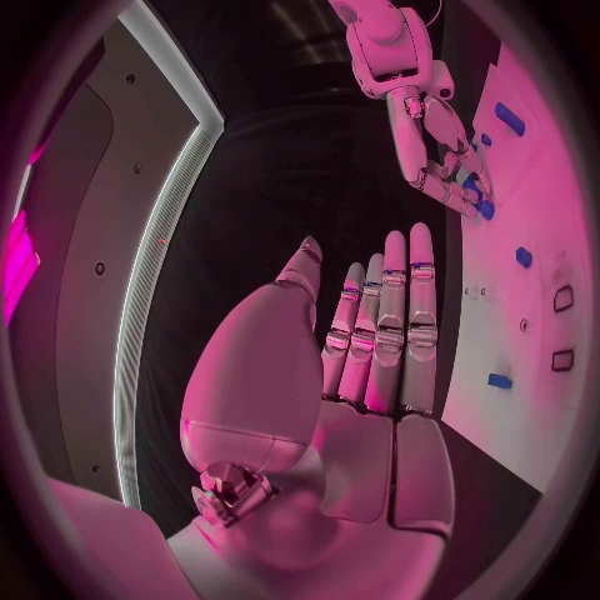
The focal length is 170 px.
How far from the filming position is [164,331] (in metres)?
0.87

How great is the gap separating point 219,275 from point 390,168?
2.977 feet

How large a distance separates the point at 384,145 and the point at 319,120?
389 millimetres

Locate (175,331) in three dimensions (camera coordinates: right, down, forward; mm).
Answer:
(-746, 140, 832)

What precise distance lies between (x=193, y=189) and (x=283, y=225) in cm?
87.1

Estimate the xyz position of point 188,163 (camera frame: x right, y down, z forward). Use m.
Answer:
(-0.889, -0.865, 0.975)

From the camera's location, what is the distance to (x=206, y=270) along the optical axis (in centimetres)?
81.7

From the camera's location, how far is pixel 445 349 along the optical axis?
224 mm

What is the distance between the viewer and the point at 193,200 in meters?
0.97

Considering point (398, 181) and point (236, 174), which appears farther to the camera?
point (236, 174)

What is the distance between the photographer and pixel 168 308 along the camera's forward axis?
88.4cm

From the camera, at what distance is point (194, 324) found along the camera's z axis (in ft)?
2.60

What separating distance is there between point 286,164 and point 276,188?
12.7 centimetres

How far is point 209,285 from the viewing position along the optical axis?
79.7 centimetres

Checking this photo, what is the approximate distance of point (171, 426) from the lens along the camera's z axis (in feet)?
2.44

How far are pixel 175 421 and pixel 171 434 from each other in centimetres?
9.7

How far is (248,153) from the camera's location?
0.87 meters

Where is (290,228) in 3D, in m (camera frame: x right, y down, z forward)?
(-0.052, -0.256, 0.708)

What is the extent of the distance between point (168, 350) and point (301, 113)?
4.635 ft

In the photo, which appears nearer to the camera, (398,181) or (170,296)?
(398,181)
